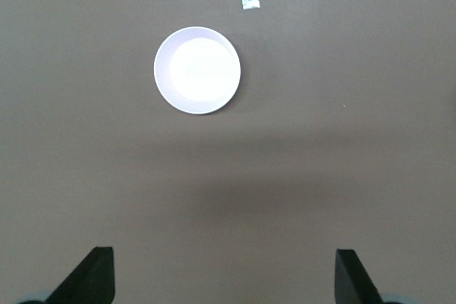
Quick check: width of the white bowl at [196, 61]? No need to be exact. Don't use digits. one hundred twenty-two millimetres
